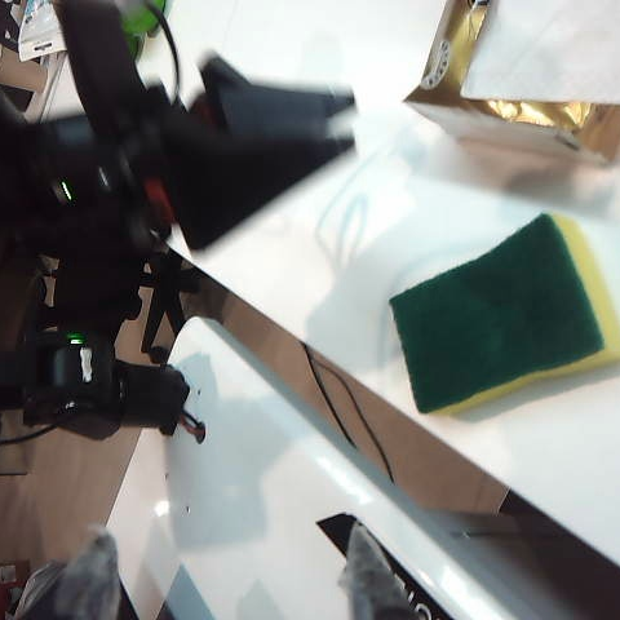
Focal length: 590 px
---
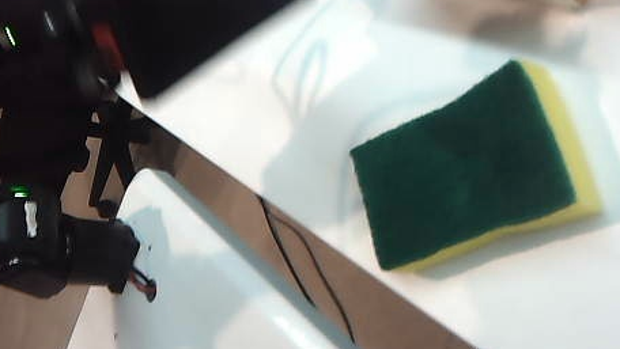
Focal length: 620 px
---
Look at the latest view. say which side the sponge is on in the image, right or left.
right
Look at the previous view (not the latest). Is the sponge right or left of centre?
right
